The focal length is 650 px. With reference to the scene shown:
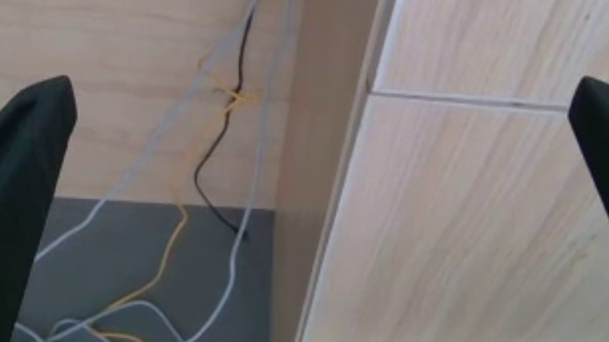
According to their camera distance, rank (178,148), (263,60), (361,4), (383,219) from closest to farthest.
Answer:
(361,4) → (383,219) → (263,60) → (178,148)

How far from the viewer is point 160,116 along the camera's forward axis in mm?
1125

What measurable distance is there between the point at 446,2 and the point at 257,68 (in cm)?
69.0

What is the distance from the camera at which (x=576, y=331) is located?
0.681 metres

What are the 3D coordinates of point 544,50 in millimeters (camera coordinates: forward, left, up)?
(396, -142, 71)

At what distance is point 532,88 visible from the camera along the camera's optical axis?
42.0cm

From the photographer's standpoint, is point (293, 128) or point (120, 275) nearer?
point (293, 128)

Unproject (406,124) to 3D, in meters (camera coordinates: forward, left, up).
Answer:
(0.444, -0.068, 0.031)

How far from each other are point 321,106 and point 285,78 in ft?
1.430

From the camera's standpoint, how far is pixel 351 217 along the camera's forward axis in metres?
0.529

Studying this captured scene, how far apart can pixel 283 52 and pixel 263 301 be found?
461 mm

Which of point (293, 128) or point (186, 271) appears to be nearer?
point (293, 128)

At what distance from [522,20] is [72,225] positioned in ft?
3.499

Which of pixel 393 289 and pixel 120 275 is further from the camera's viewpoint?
pixel 120 275

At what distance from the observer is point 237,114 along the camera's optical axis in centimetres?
111.7

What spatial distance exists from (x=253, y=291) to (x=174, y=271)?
5.90 inches

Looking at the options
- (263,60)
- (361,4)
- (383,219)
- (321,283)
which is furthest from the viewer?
(263,60)

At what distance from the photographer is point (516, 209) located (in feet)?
1.707

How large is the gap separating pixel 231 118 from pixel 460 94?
73.8 cm

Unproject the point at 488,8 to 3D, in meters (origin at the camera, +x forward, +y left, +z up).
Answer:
(0.372, -0.104, 0.091)

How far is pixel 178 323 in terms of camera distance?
3.850ft

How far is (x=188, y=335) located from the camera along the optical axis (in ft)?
3.810

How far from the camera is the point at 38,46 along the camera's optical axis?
100.7cm
